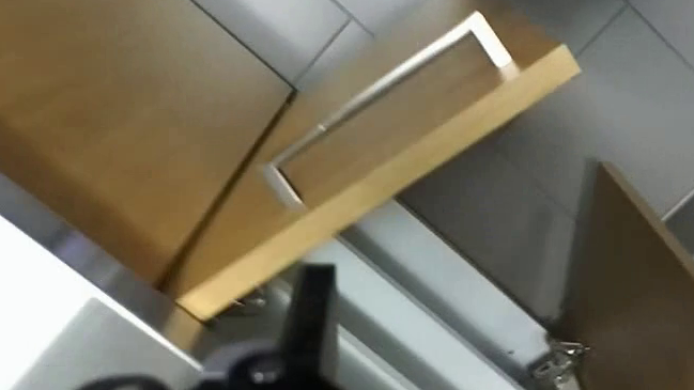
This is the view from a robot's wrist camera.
What's the distance to the spot at [467, 168] from the camera position?
(A) 30.8 centimeters (B) 63.3 centimeters (C) 130.2 centimeters
=> (C) 130.2 centimeters
distance from camera to the spot at [584, 370]?
(A) 110.4 centimeters (B) 204.5 centimeters
=> (A) 110.4 centimeters
Find the depth of the spot at [74, 351].
(A) 24.5 centimeters (B) 45.0 centimeters
=> (B) 45.0 centimeters
From the camera, how far is the spot at [507, 360]?
(A) 80.9 centimeters (B) 123.1 centimeters
=> (B) 123.1 centimeters
